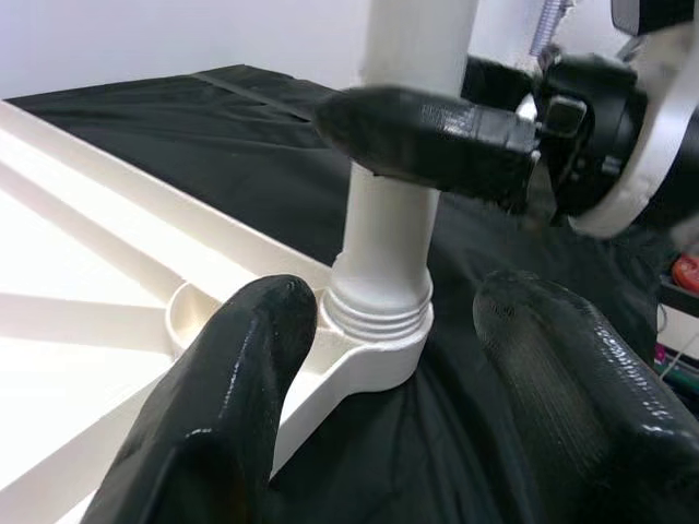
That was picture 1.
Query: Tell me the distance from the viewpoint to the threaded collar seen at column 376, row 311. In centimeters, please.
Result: It's about 20.6 centimetres away.
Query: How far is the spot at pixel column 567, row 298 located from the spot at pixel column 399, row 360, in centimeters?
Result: I'd say 14.1 centimetres.
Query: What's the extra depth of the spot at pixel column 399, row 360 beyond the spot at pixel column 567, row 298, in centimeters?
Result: by 13.4 centimetres
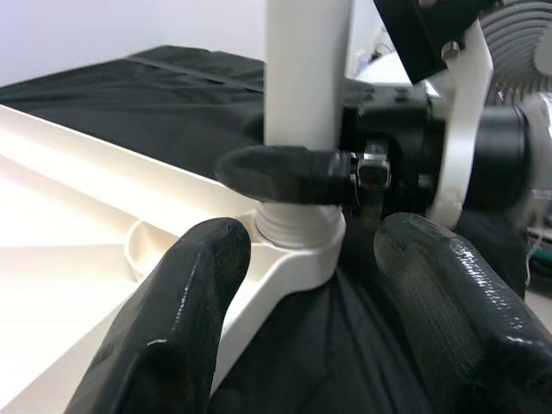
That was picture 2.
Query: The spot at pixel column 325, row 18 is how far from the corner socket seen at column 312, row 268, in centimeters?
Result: My estimate is 12.6 centimetres.
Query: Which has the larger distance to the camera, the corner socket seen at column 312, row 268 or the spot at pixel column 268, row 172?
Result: The corner socket seen at column 312, row 268 sits farther back.
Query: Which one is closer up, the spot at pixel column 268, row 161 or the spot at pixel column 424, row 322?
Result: The spot at pixel column 424, row 322 is nearer the lens.
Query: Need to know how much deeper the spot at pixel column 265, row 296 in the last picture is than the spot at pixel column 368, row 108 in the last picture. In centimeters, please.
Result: The gap is 2.9 centimetres.
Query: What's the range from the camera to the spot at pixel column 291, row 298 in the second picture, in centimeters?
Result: That's 20.1 centimetres.
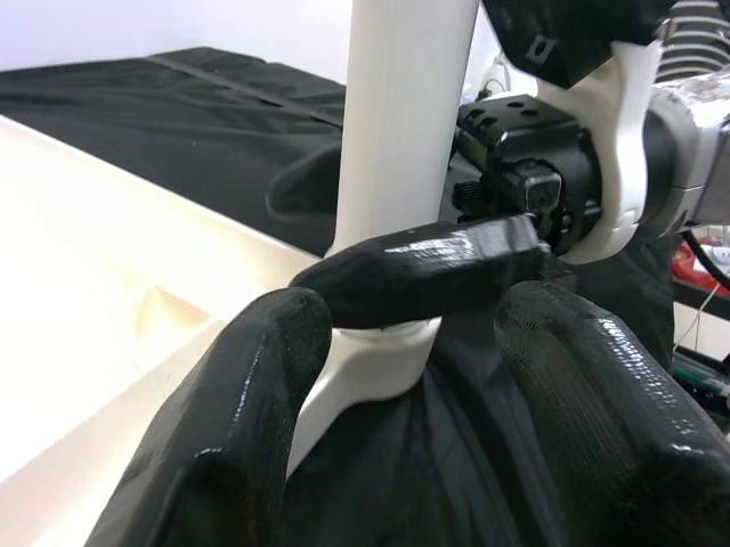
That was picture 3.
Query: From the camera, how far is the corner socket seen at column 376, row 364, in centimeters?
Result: 18.1 centimetres from the camera.
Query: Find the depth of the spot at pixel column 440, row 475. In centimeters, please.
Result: About 17.1 centimetres from the camera.
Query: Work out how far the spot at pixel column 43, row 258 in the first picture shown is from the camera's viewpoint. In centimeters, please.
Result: About 25.8 centimetres from the camera.
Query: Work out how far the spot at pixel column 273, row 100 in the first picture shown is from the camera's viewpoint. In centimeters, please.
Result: It's roughly 56.9 centimetres from the lens.
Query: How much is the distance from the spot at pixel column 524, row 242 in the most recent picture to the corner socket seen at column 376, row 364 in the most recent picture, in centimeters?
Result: Looks like 8.4 centimetres.
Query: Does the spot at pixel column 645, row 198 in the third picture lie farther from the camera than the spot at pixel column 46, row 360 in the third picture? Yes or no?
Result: No.
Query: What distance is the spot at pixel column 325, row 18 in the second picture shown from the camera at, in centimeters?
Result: The camera is 14.2 centimetres from the spot at pixel column 325, row 18 in the second picture shown.
